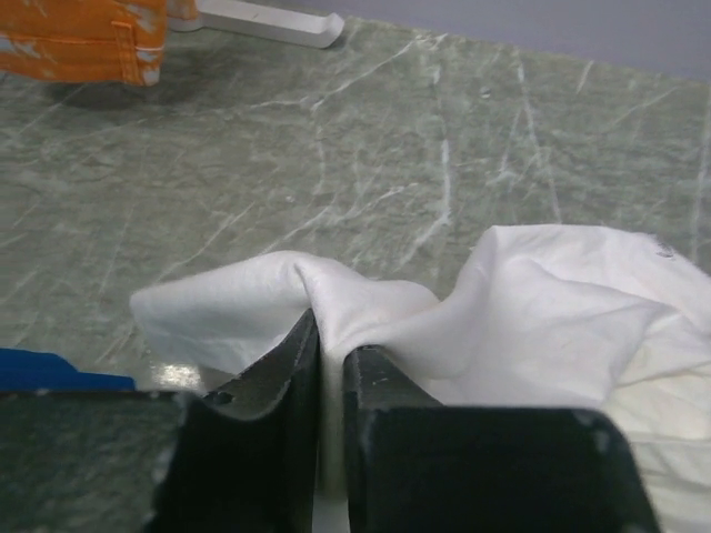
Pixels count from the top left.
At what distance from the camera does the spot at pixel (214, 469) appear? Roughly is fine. 5 cm
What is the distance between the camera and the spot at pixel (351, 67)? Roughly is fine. 48 cm
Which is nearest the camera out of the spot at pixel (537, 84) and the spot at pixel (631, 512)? the spot at pixel (631, 512)
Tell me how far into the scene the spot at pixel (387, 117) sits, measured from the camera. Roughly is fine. 46 cm
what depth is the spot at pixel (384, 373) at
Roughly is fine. 9 cm
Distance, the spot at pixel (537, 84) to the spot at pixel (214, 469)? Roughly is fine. 55 cm
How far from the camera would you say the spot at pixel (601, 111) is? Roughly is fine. 48 cm
